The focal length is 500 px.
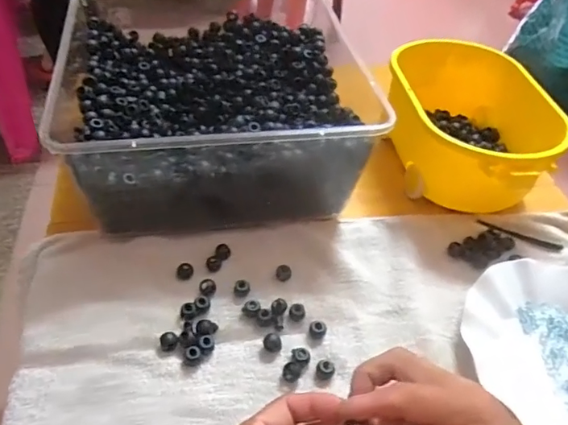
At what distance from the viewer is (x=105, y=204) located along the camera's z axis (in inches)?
17.92

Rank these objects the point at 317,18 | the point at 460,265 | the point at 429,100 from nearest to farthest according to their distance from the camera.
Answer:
the point at 460,265 → the point at 429,100 → the point at 317,18

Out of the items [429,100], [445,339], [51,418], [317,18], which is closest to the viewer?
[51,418]

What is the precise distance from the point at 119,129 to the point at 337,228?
24.8 cm

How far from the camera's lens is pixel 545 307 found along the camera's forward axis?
0.479 m

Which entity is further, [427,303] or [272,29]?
[272,29]

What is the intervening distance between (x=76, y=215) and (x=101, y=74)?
15.4 cm

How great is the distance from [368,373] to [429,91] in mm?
473

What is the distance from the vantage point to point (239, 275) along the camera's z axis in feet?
1.573

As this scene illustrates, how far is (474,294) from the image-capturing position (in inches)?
18.21

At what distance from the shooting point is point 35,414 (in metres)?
0.378

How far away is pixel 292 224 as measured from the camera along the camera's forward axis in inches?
20.99

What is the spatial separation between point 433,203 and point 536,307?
0.152m

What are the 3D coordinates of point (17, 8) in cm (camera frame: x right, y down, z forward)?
(-68.0, -52.0, 124.7)

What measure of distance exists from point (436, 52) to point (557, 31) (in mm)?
1015

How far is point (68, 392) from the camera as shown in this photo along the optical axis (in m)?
0.393

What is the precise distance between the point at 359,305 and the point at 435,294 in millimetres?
75

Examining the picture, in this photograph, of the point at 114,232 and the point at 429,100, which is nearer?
the point at 114,232

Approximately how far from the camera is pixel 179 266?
47.5cm

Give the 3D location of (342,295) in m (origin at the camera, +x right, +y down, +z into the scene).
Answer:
(0.056, 0.080, 0.479)

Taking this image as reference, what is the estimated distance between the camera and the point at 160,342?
0.423 metres

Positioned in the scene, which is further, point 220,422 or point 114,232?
point 114,232

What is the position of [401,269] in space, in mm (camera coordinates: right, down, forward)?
(118, 57, 503)
